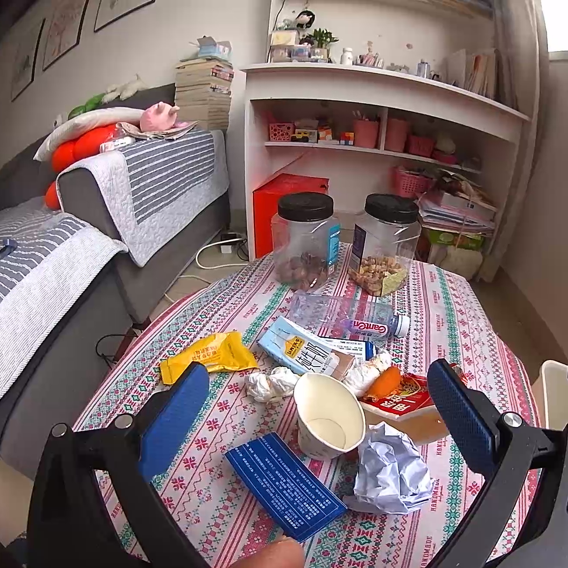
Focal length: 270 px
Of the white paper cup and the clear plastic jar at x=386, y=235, the white paper cup is less tall.
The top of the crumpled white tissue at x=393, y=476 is 0.07 m above the table.
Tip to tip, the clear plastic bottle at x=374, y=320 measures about 0.18 m.
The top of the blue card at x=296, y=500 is 0.04 m above the table.
